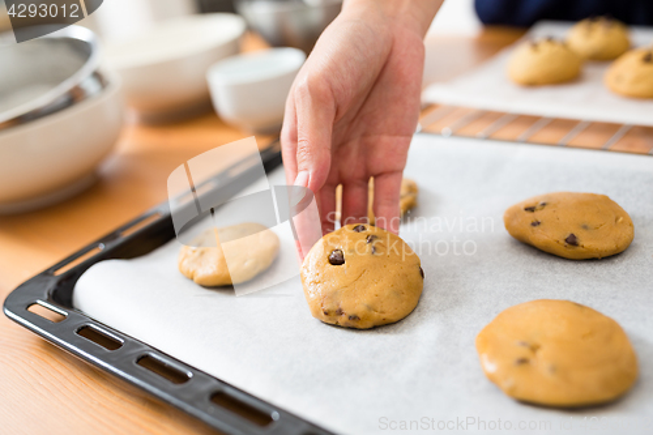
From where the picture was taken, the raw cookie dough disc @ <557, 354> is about 13.8 inches away.
